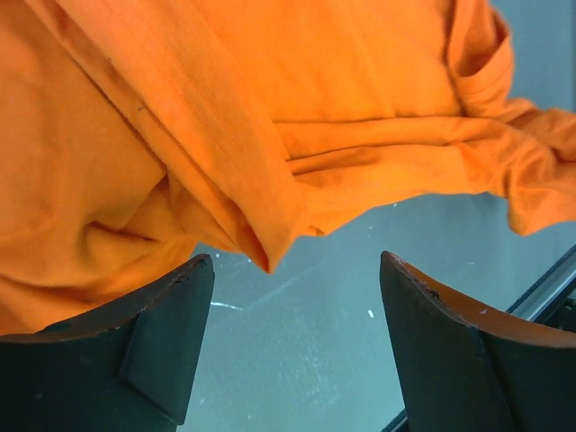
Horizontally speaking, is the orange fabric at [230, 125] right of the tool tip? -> no
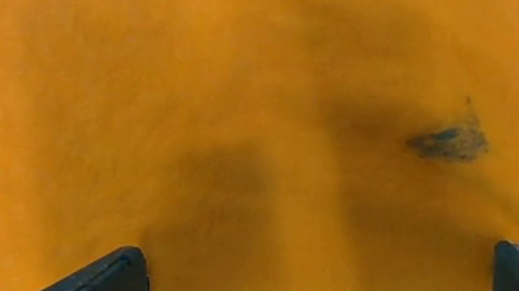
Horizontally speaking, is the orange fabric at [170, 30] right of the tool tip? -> no
